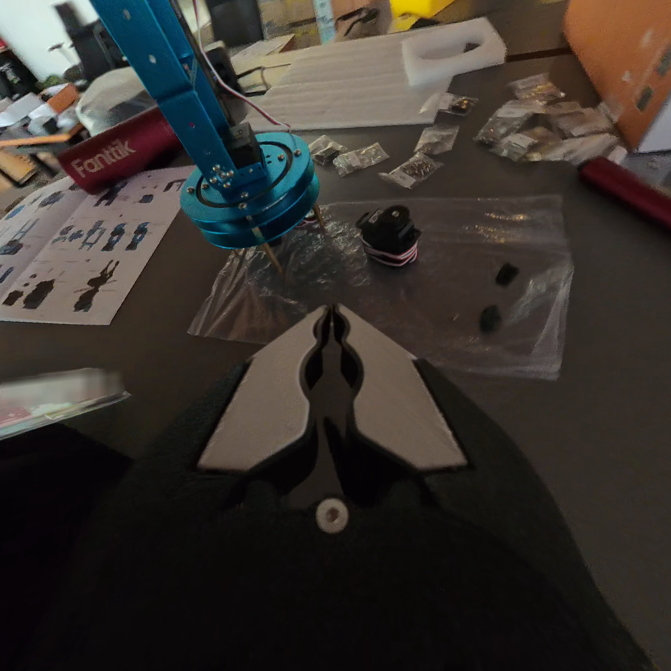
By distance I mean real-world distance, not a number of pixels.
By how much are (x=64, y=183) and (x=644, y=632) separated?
809mm

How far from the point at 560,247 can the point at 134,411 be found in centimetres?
37.6

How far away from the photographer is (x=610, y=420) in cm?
16.1

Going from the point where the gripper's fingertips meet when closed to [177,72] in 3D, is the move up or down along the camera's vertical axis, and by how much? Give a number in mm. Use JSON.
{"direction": "up", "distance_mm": 138}

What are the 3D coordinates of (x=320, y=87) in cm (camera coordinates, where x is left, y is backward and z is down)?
(2.4, -45.9, -40.5)

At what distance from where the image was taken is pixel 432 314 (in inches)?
8.69

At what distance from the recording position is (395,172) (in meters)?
0.312

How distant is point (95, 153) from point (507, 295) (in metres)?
0.569

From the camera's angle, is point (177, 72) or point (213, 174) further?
point (213, 174)

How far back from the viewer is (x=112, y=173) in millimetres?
430

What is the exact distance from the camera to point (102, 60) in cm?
234.7

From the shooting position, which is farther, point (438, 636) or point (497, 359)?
point (497, 359)

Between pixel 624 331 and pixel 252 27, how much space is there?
107.56 inches

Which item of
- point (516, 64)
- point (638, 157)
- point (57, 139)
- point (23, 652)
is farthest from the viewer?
point (57, 139)

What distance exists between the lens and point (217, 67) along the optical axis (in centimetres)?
52.1

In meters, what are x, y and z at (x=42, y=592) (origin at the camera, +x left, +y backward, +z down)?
(0.183, -0.176, 0.161)

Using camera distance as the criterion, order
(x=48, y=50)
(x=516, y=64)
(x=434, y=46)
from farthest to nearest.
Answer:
1. (x=48, y=50)
2. (x=434, y=46)
3. (x=516, y=64)

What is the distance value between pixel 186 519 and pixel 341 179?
1.164ft

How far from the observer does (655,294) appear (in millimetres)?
189

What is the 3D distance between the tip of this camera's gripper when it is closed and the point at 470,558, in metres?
0.120

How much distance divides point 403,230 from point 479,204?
0.333 feet

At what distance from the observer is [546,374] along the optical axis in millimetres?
181

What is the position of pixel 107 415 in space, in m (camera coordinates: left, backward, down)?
(0.199, -0.245, 0.070)

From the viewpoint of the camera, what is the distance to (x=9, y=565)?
7.20 inches

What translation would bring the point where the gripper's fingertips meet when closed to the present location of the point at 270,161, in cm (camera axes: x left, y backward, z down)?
(5.5, -9.1, -13.5)

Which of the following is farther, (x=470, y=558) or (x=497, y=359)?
(x=497, y=359)

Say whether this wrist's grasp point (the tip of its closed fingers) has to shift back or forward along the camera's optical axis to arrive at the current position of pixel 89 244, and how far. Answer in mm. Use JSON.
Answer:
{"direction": "forward", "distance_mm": 235}
